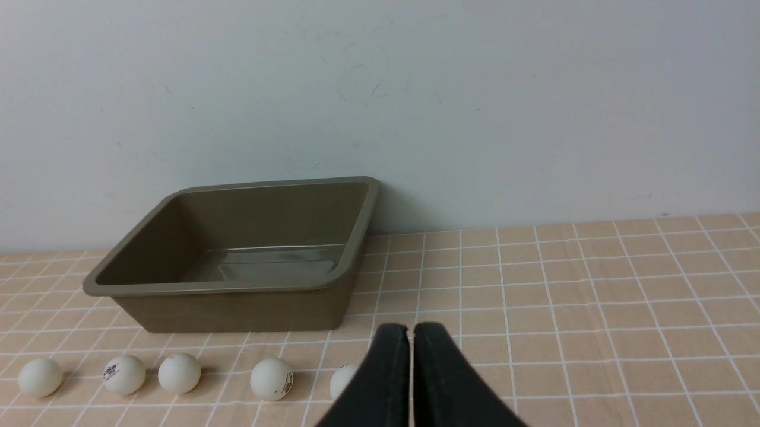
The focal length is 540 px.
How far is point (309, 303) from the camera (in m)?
0.556
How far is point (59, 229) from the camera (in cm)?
83.9
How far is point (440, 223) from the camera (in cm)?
72.8
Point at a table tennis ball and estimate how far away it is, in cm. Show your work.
Pixel: (273, 371)
Edge pixels: (256, 394), (287, 363)
Apparent size = sqrt((287 - 256)^2 + (394 - 363)^2) = 44 px
Physical size: about 3.9 cm
Distance from the camera = focal length * physical size / apparent size = 540 * 3.9 / 44 = 47.9 cm
